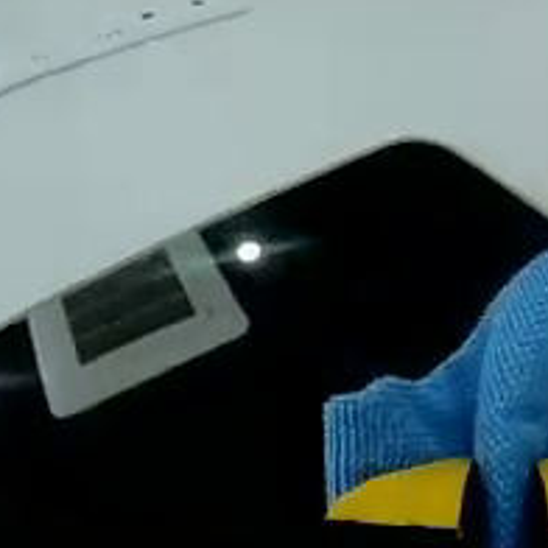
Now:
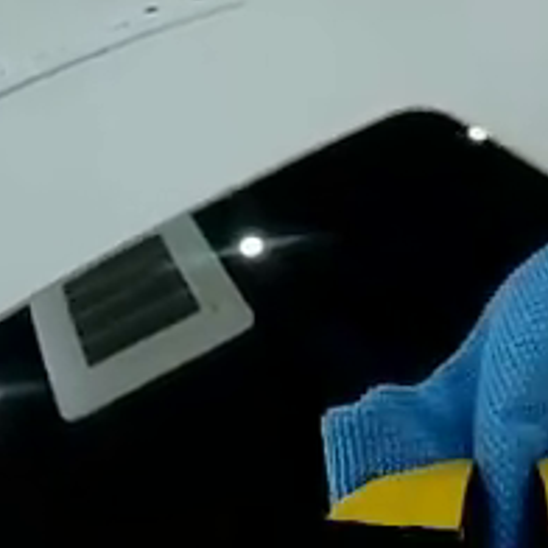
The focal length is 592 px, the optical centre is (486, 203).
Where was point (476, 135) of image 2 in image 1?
[474, 169]
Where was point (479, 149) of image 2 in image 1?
[477, 183]
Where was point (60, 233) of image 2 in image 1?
[44, 246]
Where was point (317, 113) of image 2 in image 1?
[313, 133]
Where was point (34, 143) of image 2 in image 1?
[25, 149]
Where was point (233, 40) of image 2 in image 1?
[232, 51]
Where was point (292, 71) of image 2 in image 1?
[290, 87]
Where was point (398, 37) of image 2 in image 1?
[401, 56]
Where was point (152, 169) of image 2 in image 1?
[141, 184]
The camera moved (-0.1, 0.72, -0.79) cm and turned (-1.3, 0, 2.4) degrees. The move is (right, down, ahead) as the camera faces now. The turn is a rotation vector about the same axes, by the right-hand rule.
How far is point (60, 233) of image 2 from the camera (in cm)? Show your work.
In image 1: (44, 246)
Lens distortion: too large to triangulate
Estimated depth ~ 17.6 cm
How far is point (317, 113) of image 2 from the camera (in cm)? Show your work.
In image 1: (313, 133)
Lens distortion: too large to triangulate
Estimated depth ~ 24.7 cm
